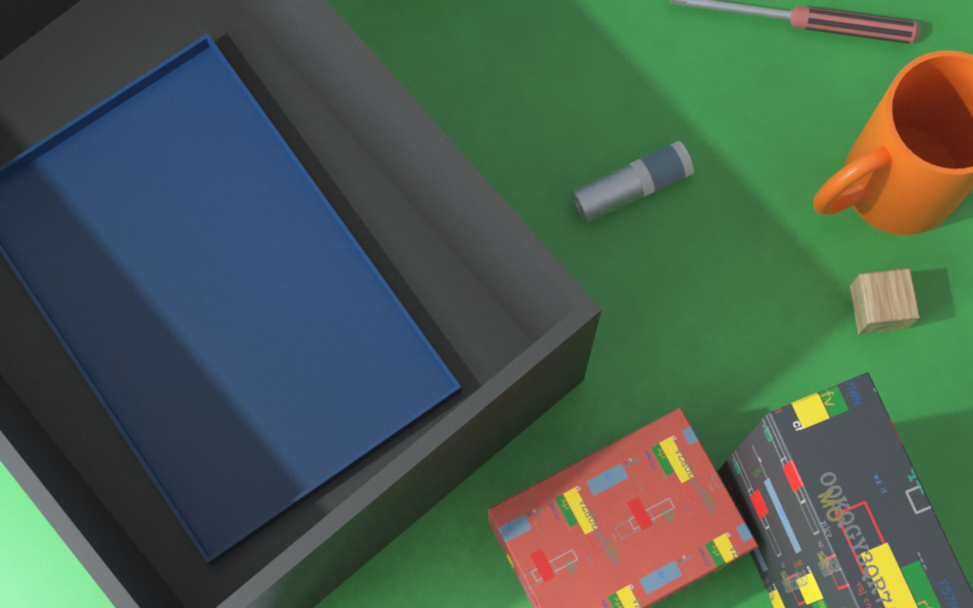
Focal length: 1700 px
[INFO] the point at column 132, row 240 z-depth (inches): 38.7
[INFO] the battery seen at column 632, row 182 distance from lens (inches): 38.4
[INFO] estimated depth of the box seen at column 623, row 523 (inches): 34.8
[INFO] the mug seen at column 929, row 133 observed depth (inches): 39.3
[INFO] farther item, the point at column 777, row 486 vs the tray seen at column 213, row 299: tray seen at column 213, row 299
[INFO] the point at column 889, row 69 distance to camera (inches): 39.8
